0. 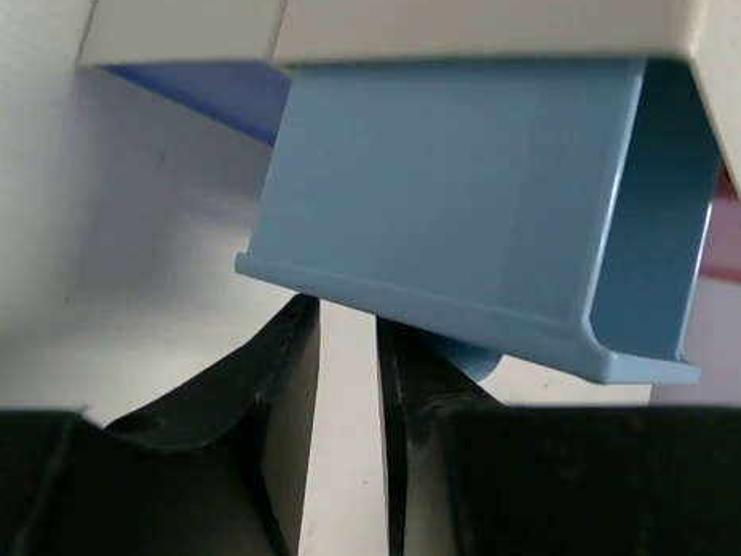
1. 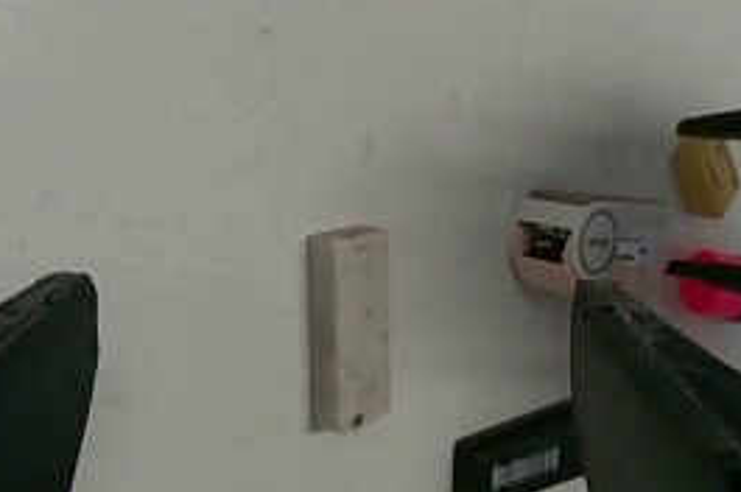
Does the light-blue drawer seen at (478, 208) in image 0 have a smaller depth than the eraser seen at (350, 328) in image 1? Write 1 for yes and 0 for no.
1
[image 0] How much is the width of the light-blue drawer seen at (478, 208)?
4.7 cm
